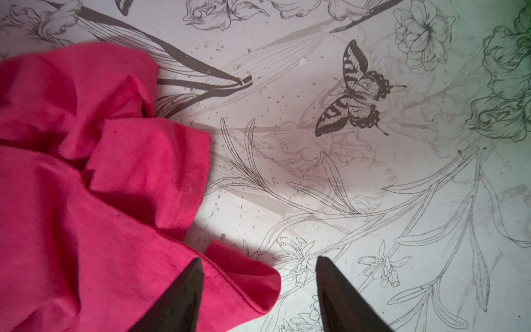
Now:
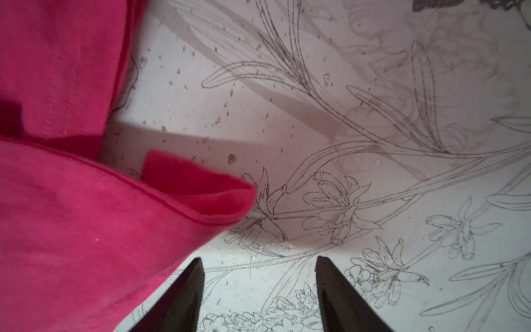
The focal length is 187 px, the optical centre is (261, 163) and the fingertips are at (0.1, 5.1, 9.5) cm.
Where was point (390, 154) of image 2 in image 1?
[322, 219]
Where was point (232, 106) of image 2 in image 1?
[220, 204]
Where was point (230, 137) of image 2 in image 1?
[221, 222]
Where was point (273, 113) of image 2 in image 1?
[245, 204]
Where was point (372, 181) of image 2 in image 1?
[314, 238]
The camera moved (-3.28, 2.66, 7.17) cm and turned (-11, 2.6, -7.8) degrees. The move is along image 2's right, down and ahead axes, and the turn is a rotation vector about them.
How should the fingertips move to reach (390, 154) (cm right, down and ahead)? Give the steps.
In image 1: (322, 219)
Lens distortion: small
With the camera's turn undone = (322, 219) rotated by (11, -2.6, 7.8) degrees = (305, 188)
Shift in x = 305 - 390 = -85 px
Pixels from centre = 305 - 261 = 44 px
Depth = (focal length * move right - pixels from centre * move ahead) / shift = (187 * (-3.28) - 44 * 7.17) / (-85) = (-613.36 - 315.48) / (-85) = -928.84 / (-85) = 10.9 cm
Right of the camera = (x - centre x) * depth / focal length = (390 - 261) * 10.9 / 187 = 7.5 cm
Down from the camera = (y - centre y) * depth / focal length = (154 - 163) * 10.9 / 187 = -0.5 cm
Offset = (right, down, depth) - fingertips = (7.5, -0.5, 10.9) - (0.1, 5.1, 9.5) = (7.4, -5.6, 1.4) cm
Between the fingers? no
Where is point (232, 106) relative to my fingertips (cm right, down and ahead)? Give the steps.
In image 1: (220, 204)
Lens distortion: small, but non-square pixels can throw off triangulation
Estimated depth: about 10.7 cm
Right of the camera: about -1.7 cm
Down from the camera: about -3.0 cm
Offset = (right, down, depth) - fingertips = (-1.7, -3.0, 10.7) - (0.1, 5.1, 9.5) = (-1.8, -8.1, 1.2) cm
Between the fingers? no
